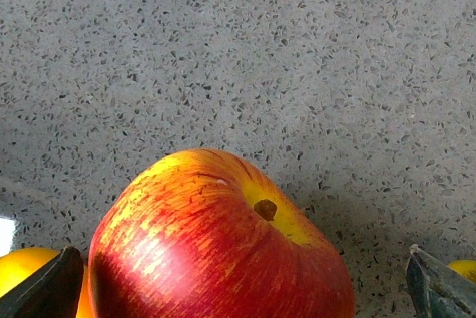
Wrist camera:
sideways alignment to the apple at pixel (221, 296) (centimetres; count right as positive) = -0.5
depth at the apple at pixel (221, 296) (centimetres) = 7.9
